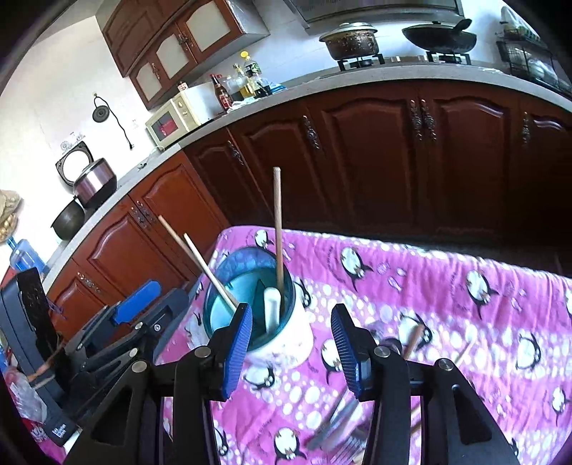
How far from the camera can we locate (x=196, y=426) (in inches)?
1.75

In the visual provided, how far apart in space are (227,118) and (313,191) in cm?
52.2

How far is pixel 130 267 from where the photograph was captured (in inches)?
35.20

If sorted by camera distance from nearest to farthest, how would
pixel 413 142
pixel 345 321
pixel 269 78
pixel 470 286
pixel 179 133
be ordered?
pixel 345 321
pixel 470 286
pixel 413 142
pixel 269 78
pixel 179 133

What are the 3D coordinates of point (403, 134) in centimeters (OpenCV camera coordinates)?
(39.4, -41.1, 59.9)

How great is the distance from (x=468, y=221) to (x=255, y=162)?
99.9 centimetres

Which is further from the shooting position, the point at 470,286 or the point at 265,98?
the point at 265,98

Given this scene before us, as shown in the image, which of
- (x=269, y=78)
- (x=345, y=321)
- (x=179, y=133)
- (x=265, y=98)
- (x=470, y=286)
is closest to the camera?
(x=345, y=321)

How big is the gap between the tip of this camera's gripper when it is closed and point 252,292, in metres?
0.17

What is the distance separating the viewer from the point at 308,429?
0.21m

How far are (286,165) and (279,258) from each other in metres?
0.80

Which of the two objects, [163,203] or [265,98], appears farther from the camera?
[163,203]

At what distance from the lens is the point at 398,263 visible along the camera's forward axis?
276 mm

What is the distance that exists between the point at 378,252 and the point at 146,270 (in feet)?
3.62

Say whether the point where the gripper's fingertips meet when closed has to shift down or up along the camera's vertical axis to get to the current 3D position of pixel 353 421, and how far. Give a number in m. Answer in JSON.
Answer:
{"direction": "down", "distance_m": 0.163}

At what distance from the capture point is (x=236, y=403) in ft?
0.86

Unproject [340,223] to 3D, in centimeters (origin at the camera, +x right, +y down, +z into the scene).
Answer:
(25.5, -15.0, 106.0)

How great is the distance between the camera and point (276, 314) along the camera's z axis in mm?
206

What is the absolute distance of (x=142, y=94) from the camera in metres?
1.09

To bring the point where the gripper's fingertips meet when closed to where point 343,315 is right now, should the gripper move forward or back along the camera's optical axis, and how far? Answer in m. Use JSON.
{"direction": "back", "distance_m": 0.025}

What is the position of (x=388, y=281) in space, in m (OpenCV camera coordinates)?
(0.138, 0.038, 0.283)

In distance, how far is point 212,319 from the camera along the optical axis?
0.830 ft

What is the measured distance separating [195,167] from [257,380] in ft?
4.02

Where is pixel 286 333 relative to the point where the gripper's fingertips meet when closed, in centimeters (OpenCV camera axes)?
(-0.3, 4.4, 8.6)

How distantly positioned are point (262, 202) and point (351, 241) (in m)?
0.91

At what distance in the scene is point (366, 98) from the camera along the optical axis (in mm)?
559

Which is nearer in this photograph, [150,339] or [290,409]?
[150,339]
